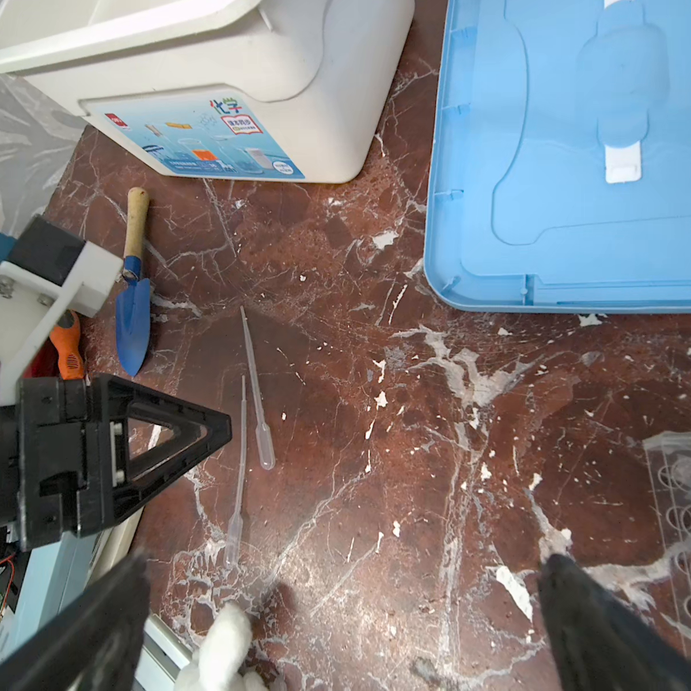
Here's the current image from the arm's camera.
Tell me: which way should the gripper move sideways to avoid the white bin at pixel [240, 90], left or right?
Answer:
right
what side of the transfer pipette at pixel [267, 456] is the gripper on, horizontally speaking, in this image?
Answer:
right
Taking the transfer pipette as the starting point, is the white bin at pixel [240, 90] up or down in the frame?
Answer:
up
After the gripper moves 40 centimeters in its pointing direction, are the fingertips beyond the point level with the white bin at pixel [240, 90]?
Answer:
Yes
